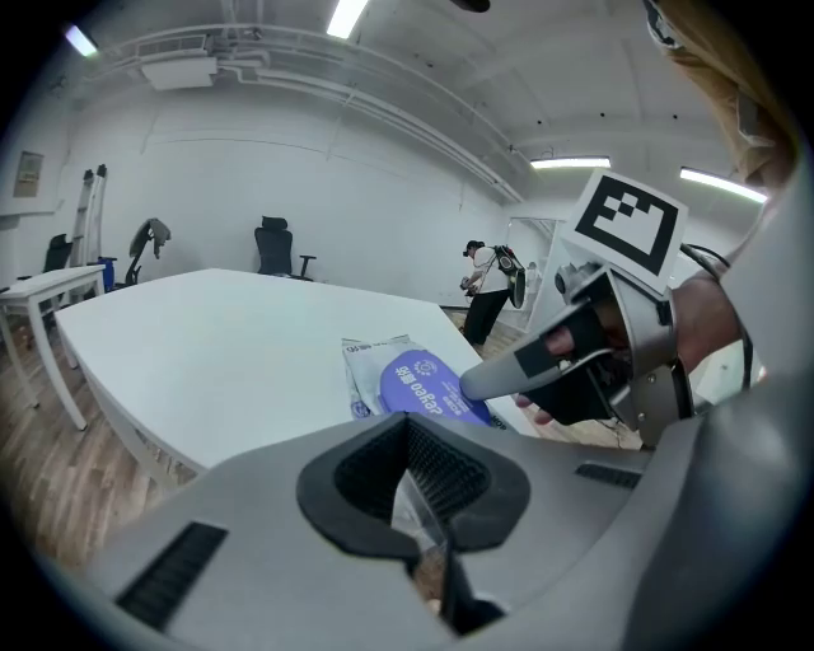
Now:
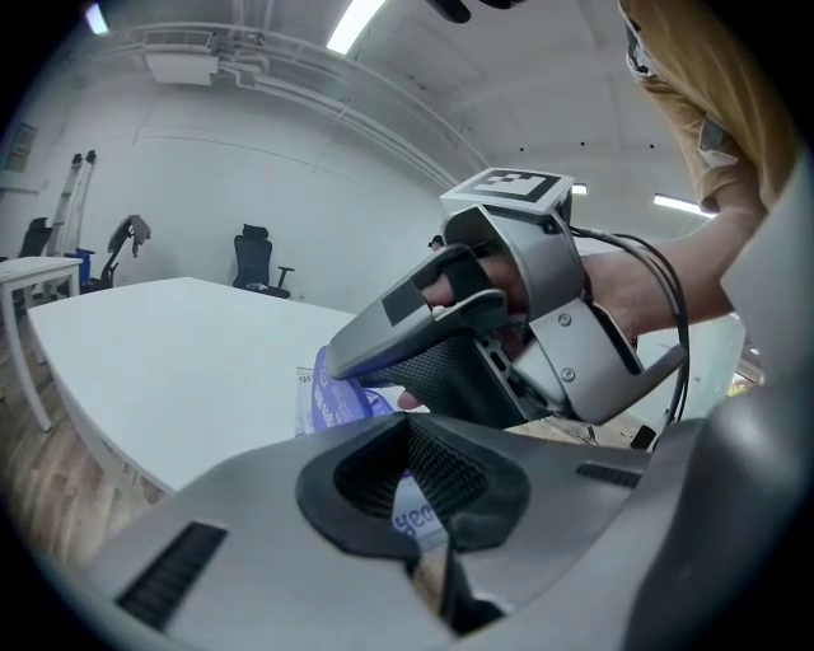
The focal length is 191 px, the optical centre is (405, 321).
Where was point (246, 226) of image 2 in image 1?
[264, 218]
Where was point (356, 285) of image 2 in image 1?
[378, 269]
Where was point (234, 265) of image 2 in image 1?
[256, 256]
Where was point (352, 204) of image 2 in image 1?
[369, 187]
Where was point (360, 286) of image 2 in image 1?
[382, 270]
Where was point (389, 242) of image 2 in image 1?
[409, 224]
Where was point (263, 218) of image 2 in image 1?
[281, 208]
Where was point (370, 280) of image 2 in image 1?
[392, 263]
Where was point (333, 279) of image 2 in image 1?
[355, 264]
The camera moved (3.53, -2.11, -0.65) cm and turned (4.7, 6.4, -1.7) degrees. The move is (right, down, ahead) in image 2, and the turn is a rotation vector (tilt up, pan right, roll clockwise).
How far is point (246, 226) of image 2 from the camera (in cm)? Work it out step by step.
Same point in image 1: (264, 218)
Lens distortion: too large to triangulate
Estimated depth ~ 162.7 cm
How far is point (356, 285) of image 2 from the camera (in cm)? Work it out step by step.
Same point in image 1: (378, 269)
Lens distortion: small
Without the rotation = (378, 269) rotated by (-4.7, -6.4, 1.7) degrees = (358, 283)
Parallax in x = 358 - 356 = 2 px, too small to triangulate
Estimated depth ~ 292.6 cm
